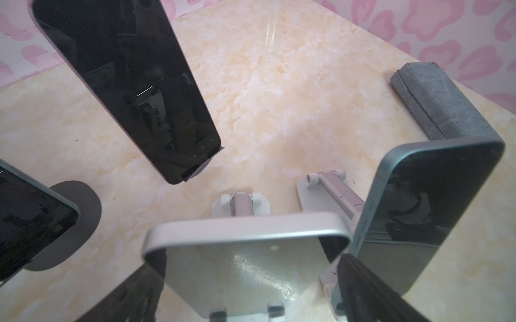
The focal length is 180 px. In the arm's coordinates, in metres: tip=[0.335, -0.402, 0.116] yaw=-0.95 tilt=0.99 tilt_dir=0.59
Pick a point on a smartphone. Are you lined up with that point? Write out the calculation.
Smartphone: pixel (245, 245)
Where the gripper would land if lowered straight down: (249, 264)
Offset right in the image ≈ -0.003 m
Offset up in the image ≈ 0.004 m
Image right, in the arm's axes = (cos(yaw), sin(yaw)) = (cos(-0.95), sin(-0.95)) = (0.582, -0.813)
Image up, in the arm's axes = (-sin(yaw), cos(yaw)) = (0.813, 0.582)
Move = offset right × image right + offset up × image up = -0.003 × (0.582, -0.813) + 0.004 × (0.813, 0.582) = (0.002, 0.005) m
Target = tip + move = (0.335, -0.402) + (0.002, 0.005) = (0.337, -0.397) m
Distance to move = √(0.002² + 0.005²) = 0.005 m
Lined up (within 0.02 m)? 0.005 < 0.02, so yes
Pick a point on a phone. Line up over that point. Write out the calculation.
Phone: pixel (433, 208)
Where the gripper would land if lowered straight down: (249, 264)
Offset right in the image ≈ 0.110 m
Offset up in the image ≈ 0.027 m
Image right, in the arm's axes = (cos(yaw), sin(yaw)) = (cos(-0.95), sin(-0.95)) = (0.582, -0.813)
Image up, in the arm's axes = (-sin(yaw), cos(yaw)) = (0.813, 0.582)
Move = offset right × image right + offset up × image up = 0.110 × (0.582, -0.813) + 0.027 × (0.813, 0.582) = (0.086, -0.074) m
Target = tip + move = (0.335, -0.402) + (0.086, -0.074) = (0.421, -0.476) m
Distance to move = √(0.086² + (-0.074)²) = 0.113 m
Already lined up (within 0.02 m)? 0.113 ≥ 0.02, so no
